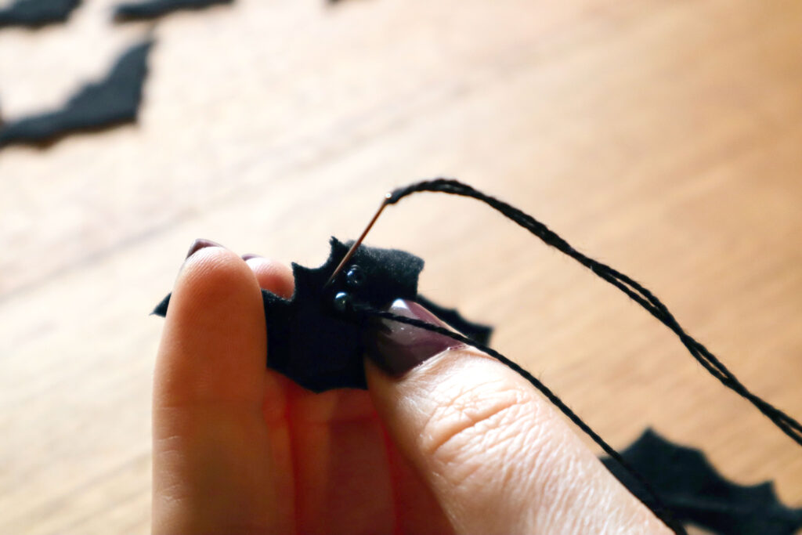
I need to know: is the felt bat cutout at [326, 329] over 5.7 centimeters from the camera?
yes
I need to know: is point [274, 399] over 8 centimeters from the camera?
yes
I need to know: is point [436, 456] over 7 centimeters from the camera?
yes
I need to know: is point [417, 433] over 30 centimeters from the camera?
no
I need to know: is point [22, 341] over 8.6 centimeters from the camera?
yes
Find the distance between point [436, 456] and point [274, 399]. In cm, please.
3.9
